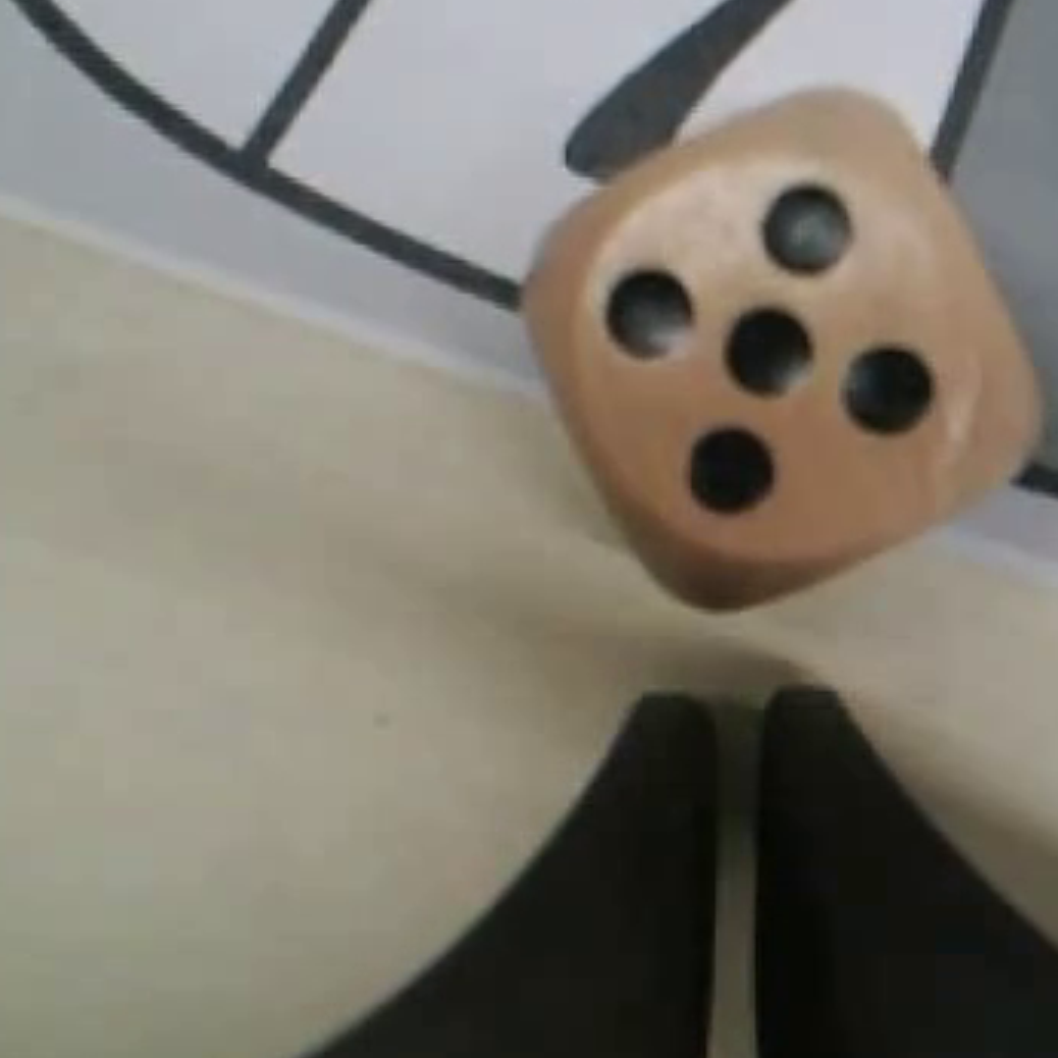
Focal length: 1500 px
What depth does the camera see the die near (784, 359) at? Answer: Maybe 9.9 centimetres.
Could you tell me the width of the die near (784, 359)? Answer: Approximately 2.9 centimetres.
